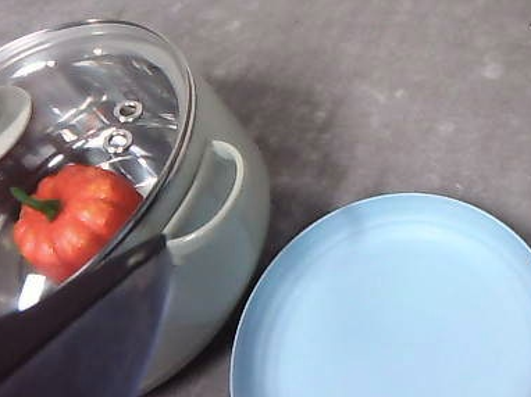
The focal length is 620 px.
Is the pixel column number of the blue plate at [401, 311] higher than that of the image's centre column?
yes
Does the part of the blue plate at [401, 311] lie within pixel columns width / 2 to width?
yes
